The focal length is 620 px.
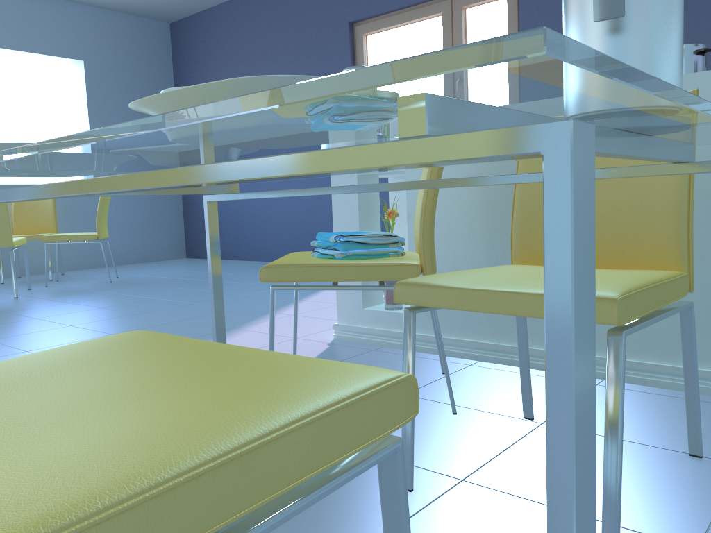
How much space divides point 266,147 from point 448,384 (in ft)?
3.25

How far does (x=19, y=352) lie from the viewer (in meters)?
2.39

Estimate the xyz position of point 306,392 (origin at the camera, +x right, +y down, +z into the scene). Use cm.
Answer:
(-4, 9, 45)

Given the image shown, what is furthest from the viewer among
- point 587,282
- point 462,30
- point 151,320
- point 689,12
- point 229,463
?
point 462,30

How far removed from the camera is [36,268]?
18.3 feet

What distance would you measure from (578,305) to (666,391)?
1.49 metres

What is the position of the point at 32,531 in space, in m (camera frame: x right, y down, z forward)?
(-0.15, 0.12, 0.28)

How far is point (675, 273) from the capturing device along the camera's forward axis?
107 centimetres

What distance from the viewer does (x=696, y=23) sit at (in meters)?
3.40

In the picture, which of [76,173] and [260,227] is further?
[260,227]

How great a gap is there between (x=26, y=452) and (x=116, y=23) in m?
6.59

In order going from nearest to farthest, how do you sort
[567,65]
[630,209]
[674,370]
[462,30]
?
1. [567,65]
2. [630,209]
3. [674,370]
4. [462,30]

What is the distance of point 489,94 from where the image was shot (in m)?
0.36

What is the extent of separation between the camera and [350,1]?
4.94 metres

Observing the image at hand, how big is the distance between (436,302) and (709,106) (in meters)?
0.56

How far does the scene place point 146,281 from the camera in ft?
15.3

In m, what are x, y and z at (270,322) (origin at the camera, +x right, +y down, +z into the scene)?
(-0.21, 0.13, 1.48)

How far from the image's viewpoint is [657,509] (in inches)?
39.5

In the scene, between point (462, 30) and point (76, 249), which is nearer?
point (462, 30)

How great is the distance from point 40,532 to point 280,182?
5.49m

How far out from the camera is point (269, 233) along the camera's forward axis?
5.86 meters

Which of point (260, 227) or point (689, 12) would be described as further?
point (260, 227)

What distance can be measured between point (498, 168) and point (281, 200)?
4.00m
